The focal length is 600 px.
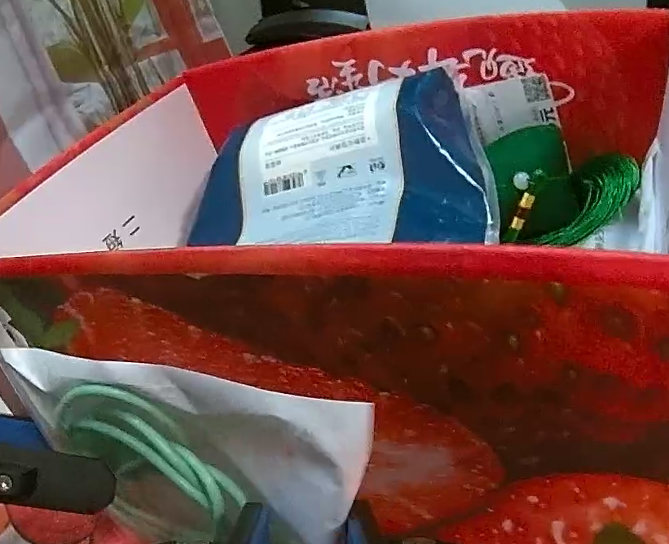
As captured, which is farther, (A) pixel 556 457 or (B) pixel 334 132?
(B) pixel 334 132

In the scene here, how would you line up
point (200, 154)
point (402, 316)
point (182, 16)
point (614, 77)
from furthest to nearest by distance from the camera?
point (182, 16) → point (200, 154) → point (614, 77) → point (402, 316)

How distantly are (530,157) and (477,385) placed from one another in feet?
0.61

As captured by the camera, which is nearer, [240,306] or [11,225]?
[240,306]

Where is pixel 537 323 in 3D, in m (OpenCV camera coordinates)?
(0.038, 0.009, 0.110)

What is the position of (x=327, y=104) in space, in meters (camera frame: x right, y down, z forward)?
(-0.003, -0.087, 0.308)

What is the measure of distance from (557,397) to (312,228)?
0.595ft

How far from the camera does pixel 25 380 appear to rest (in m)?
0.17

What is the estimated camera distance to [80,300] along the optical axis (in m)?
0.17

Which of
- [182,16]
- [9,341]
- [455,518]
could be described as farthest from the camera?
[182,16]

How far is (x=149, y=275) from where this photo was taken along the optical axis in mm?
151

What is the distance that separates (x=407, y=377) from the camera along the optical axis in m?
0.13

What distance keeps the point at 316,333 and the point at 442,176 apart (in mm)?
145

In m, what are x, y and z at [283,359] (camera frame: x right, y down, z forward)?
(-0.012, 0.021, 0.147)

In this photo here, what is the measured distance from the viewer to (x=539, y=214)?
279 millimetres

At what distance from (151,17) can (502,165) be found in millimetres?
638

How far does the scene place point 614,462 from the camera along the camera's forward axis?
0.398 ft

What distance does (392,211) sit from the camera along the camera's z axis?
0.26m

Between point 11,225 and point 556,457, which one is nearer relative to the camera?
point 556,457

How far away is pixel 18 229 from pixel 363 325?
8.80 inches

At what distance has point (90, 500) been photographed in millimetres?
164

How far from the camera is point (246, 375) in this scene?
14.8 cm
